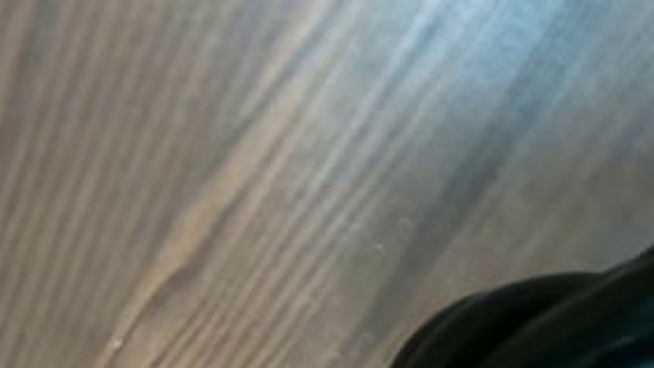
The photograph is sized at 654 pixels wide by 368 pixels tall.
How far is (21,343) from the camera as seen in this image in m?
0.294

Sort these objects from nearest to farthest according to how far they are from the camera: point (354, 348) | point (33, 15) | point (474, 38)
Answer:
1. point (474, 38)
2. point (354, 348)
3. point (33, 15)

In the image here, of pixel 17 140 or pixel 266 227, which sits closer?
pixel 266 227

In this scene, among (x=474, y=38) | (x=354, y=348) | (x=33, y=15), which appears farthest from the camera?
(x=33, y=15)

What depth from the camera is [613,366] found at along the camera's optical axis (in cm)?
7.9

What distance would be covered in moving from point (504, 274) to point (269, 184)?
0.086m

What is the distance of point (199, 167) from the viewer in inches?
10.57

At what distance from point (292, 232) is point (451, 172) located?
0.193 feet

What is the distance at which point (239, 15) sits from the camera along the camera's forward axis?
0.852ft

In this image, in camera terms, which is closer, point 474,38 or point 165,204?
point 474,38

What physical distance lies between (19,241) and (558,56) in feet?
0.666

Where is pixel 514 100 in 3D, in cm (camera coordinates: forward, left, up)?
(23.8, -6.0, 2.7)

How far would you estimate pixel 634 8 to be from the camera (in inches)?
8.90

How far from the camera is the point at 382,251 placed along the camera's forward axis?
254 millimetres

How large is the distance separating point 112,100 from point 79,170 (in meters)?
0.028

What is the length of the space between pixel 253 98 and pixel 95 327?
10.4 cm

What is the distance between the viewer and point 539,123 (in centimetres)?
23.6

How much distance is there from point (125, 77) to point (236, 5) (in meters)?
0.047

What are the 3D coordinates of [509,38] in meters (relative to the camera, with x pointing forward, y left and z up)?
(0.237, -0.058, 0.046)

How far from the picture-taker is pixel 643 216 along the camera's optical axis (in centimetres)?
23.0

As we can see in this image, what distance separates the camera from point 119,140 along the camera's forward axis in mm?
276

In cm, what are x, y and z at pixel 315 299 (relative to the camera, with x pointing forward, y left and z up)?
(26.2, 0.3, -4.0)
